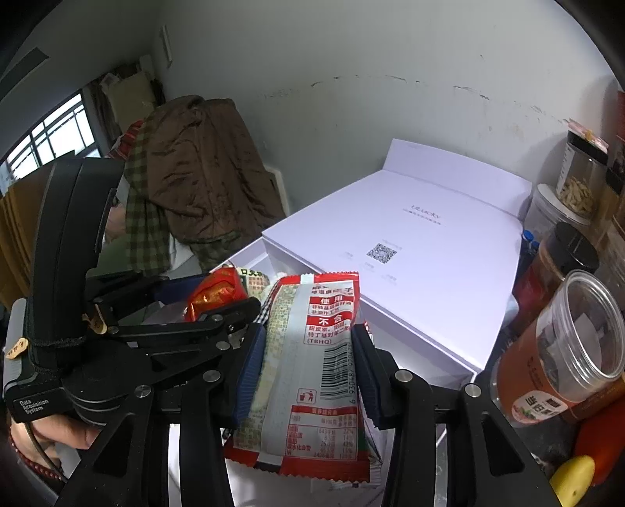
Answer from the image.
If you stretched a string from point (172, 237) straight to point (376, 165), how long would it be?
0.580 m
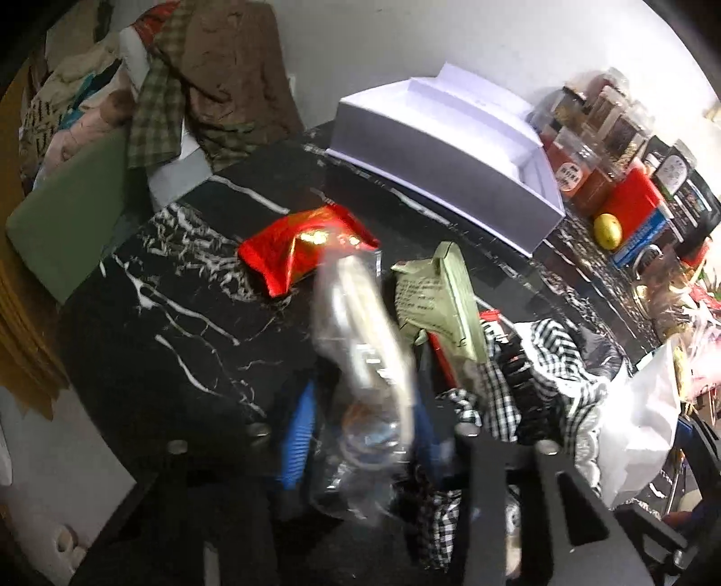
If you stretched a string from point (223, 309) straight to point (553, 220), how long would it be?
0.260 m
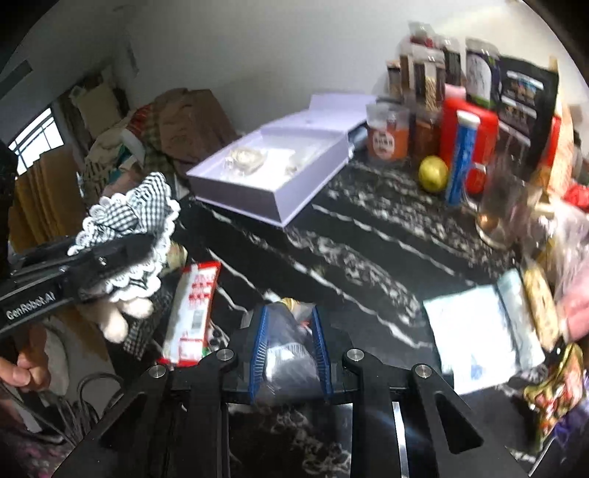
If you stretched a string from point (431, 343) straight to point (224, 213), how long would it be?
0.346 m
